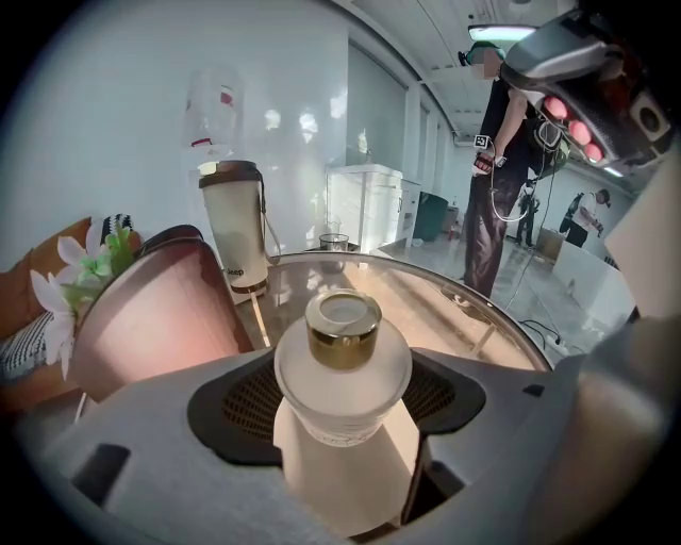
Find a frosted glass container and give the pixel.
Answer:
[343,367]

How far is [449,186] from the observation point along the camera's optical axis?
11.670ft

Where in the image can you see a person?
(500,170)

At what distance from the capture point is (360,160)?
1661 millimetres

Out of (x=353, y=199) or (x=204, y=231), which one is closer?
(x=204, y=231)

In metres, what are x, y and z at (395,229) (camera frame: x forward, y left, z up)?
(1.476, -0.530, 0.384)

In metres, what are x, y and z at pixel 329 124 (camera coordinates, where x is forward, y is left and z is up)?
(1.101, 0.093, 1.251)

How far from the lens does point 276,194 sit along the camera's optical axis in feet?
3.512

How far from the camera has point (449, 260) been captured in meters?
1.626

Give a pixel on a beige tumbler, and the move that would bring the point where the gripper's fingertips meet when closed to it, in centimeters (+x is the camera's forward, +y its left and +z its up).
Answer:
(236,230), offset (7.8, 14.5, 10.5)

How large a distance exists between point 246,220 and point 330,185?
4.261 feet

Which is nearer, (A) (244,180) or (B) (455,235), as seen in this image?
(A) (244,180)

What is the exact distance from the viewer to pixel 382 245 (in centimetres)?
140.2

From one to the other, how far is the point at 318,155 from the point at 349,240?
0.765 m

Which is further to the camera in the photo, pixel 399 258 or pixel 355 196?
pixel 399 258

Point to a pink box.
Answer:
(160, 319)

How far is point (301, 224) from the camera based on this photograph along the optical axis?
1.313m

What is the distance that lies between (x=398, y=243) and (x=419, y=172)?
7.096 ft

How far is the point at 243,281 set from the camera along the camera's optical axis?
0.738ft

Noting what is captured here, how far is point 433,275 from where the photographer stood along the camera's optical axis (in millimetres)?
315

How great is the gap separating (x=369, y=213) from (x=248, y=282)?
1.050 m
